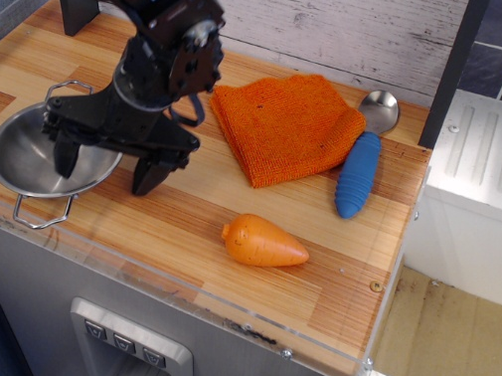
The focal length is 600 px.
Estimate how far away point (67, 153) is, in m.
0.40
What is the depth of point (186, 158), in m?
0.42
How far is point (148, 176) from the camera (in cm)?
41.9
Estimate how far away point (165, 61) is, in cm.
32.9
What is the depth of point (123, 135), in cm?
38.7
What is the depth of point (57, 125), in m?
0.40
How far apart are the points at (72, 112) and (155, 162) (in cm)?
6.5
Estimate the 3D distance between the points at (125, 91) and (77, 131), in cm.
6.2
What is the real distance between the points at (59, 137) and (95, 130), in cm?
2.5
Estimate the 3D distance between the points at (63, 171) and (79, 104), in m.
0.06
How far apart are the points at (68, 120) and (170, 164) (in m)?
0.07
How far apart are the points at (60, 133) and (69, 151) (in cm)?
1.4
